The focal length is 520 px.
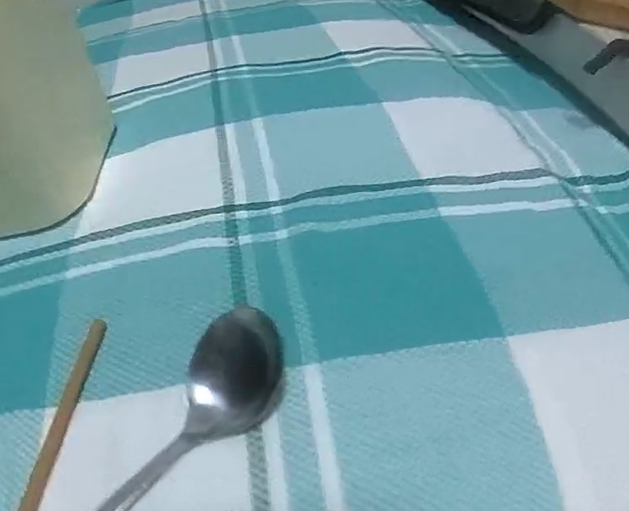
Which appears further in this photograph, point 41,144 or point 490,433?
point 41,144

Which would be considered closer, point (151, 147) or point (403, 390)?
point (403, 390)

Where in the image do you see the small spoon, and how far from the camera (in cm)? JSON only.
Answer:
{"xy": [214, 390], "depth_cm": 15.4}

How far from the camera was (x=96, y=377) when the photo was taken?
0.580 ft

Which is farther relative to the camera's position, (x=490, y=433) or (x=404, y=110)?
(x=404, y=110)

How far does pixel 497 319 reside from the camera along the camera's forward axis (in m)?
0.19

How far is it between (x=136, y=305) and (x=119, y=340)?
0.72 inches

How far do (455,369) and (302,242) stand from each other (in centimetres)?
8.5

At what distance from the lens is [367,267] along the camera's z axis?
0.698 feet

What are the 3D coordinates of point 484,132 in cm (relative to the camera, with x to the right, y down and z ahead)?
(10.2, -7.6, 29.1)

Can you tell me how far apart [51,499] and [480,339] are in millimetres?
162

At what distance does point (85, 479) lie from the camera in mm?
147

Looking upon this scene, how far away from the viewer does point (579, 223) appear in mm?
235

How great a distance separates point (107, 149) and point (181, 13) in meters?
0.29

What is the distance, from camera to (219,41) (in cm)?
42.2

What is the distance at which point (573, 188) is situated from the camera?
255 mm

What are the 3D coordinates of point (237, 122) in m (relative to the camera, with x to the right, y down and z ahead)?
(-0.042, -0.081, 0.306)

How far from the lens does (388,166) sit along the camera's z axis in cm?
26.5
